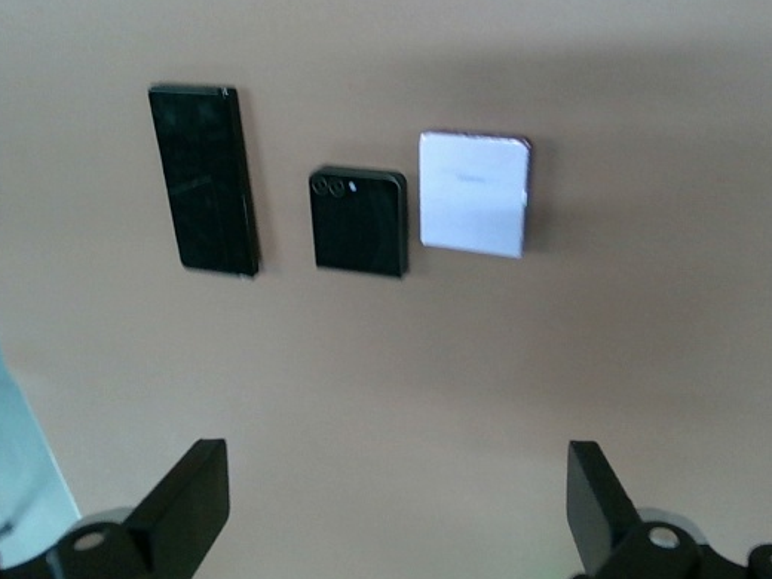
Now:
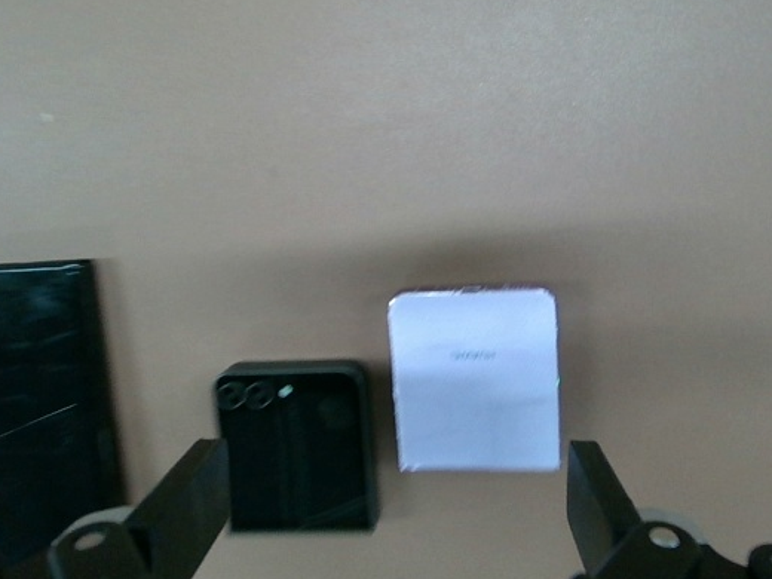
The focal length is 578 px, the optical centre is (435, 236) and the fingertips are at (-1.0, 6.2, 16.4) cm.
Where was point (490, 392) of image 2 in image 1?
[480, 204]
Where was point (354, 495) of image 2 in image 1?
[392, 255]
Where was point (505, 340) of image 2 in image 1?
[492, 172]
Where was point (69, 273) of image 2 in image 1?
[223, 98]
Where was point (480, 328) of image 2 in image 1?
[477, 162]
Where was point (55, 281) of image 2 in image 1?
[215, 101]
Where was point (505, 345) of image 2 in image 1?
[492, 175]
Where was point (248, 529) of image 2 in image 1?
[329, 266]
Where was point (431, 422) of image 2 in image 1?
[441, 217]
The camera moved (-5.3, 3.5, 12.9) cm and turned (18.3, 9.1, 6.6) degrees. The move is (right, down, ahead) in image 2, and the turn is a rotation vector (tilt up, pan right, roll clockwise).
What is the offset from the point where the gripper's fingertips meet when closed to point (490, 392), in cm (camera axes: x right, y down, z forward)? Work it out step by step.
Match in image 1: (480, 204)
Lens distortion: small
Corrected for the turn = (480, 204) rotated by (-18.3, -9.1, -6.6) degrees = (394, 393)
Shift in x = 394 − 490 = -96 px
Pixels from centre = 394 − 435 = -41 px
Depth = (focal length × move right − pixels from centre × move ahead) / shift = (578 × (-5.3) − (-41) × 12.9) / (-96) = (-3063.4 − (-528.9)) / (-96) = -2534.5 / (-96) = 26.4 cm
Right of the camera = (x − centre x) × depth / focal length = (490 − 435) × 26.4 / 578 = 2.5 cm
Down from the camera = (y − centre y) × depth / focal length = (392 − 236) × 26.4 / 578 = 7.1 cm
From the fingertips = (right, down, depth) − fingertips = (2.5, 7.1, 26.4) − (-1.0, 6.2, 16.4) = (3.5, 0.9, 10.0) cm
Between the fingers? no
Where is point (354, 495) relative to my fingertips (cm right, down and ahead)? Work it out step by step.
Match in image 1: (392, 255)
Lens distortion: small
Corrected for the turn = (392, 255) rotated by (-18.3, -9.1, -6.6) degrees = (305, 463)
Shift in x = 305 − 354 = -49 px
Pixels from centre = 305 − 435 = -130 px
Depth = (focal length × move right − pixels from centre × move ahead) / shift = (578 × (-5.3) − (-130) × 12.9) / (-49) = (-3063.4 − (-1677)) / (-49) = -1386.4 / (-49) = 28.3 cm
Right of the camera = (x − centre x) × depth / focal length = (354 − 435) × 28.3 / 578 = -4.0 cm
Down from the camera = (y − centre y) × depth / focal length = (495 − 236) × 28.3 / 578 = 12.7 cm
From the fingertips = (right, down, depth) − fingertips = (-4.0, 12.7, 28.3) − (-1.0, 6.2, 16.4) = (-3.0, 6.5, 11.9) cm
Between the fingers? no
